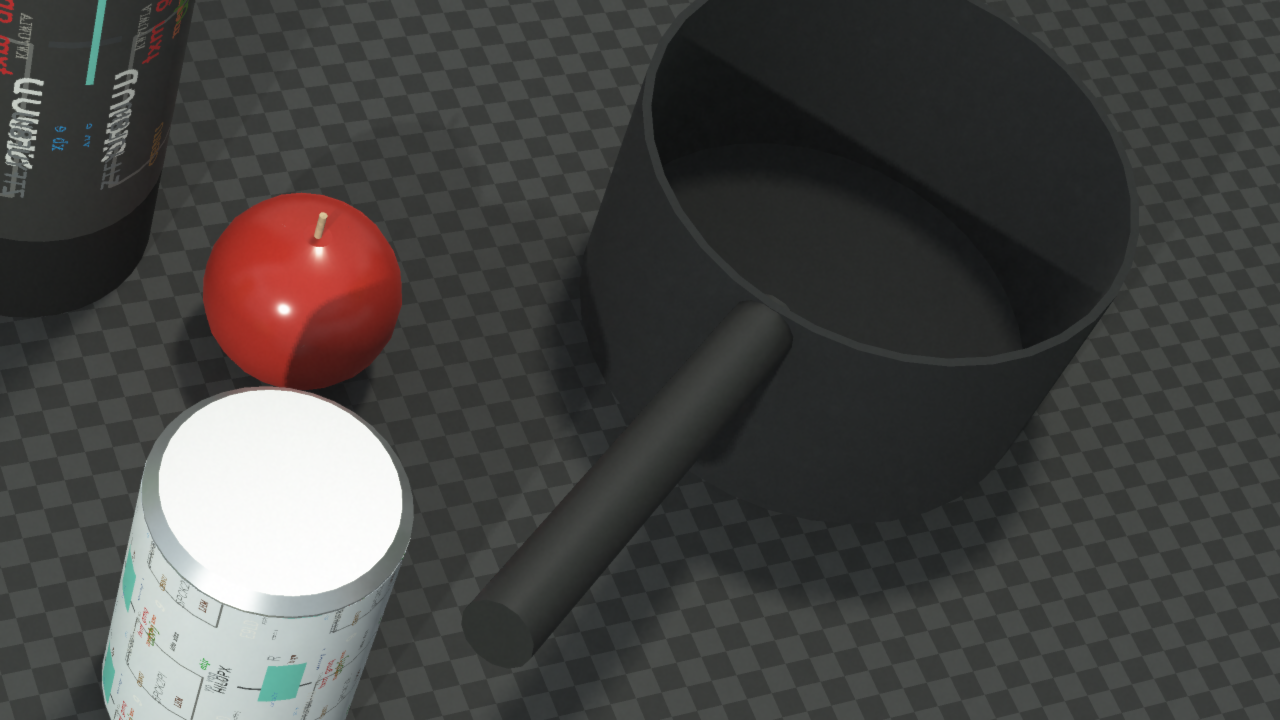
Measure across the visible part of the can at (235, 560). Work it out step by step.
Physical span ≈ 7.2 cm
Opposite edges: (129, 538), (389, 593)
Apparent span = √((389 - 129)² + (593 - 538)²) = 266 px
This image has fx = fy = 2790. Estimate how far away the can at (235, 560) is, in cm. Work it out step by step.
Distance = focal length · physical span / apparent span = 2790 · 7.2 / 266 = 75.5 cm
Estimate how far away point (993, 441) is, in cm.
92.3
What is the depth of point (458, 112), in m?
0.998
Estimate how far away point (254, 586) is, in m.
0.734
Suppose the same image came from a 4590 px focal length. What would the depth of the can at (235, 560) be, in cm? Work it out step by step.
Distance = focal length · physical span / apparent span = 4590 · 7.2 / 266 = 124.2 cm
